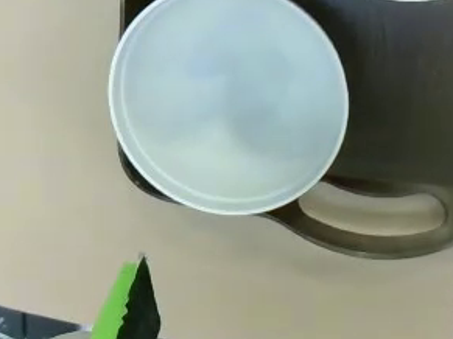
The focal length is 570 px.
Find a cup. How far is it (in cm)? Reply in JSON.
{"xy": [228, 95], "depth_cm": 31.2}
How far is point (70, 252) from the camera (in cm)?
35.5
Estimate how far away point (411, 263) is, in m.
0.342
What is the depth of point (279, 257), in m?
0.346
